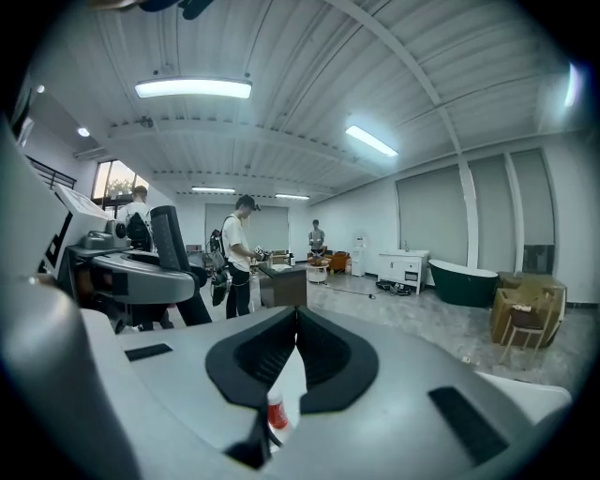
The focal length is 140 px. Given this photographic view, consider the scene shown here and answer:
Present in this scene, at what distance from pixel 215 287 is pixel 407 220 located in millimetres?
3986

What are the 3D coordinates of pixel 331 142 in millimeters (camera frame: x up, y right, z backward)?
(1782, 607, -2330)

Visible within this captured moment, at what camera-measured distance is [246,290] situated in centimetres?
153.5

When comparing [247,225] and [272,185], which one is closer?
[272,185]

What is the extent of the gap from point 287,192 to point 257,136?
9.617ft

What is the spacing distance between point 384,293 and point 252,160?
13.180ft

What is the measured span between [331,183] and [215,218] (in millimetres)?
4244

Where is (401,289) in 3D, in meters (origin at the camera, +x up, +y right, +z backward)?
(-1.031, 2.071, -2.405)

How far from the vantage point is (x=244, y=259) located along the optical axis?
5.023 ft

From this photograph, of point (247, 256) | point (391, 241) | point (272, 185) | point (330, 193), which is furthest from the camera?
point (330, 193)

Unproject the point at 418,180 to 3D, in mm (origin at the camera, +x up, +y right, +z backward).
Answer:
(1332, 2758, -2566)

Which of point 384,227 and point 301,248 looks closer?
point 384,227

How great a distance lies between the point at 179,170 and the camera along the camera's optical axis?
274.3 centimetres

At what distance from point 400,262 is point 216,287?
130.45 inches

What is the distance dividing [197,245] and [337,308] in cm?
504.3

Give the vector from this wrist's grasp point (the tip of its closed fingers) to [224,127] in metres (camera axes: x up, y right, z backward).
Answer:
(1.677, -1.088, -1.528)

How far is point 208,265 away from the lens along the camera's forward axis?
4.644m

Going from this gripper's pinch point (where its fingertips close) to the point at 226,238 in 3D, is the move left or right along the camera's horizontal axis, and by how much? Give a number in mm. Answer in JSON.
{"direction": "left", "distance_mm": 797}

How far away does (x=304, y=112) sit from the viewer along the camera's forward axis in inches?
62.83

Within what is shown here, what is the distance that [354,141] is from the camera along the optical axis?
2222 mm

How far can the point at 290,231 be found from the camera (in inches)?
214.88

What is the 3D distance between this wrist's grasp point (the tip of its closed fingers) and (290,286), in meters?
1.747

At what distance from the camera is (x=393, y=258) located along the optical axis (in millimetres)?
2765

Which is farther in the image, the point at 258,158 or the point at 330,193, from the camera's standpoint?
the point at 330,193

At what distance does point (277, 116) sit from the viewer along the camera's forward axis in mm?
1664

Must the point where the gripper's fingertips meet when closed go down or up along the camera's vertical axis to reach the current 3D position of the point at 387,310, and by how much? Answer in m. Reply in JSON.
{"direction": "down", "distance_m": 1.106}

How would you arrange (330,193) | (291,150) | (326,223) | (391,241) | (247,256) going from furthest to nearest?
1. (326,223)
2. (330,193)
3. (391,241)
4. (291,150)
5. (247,256)
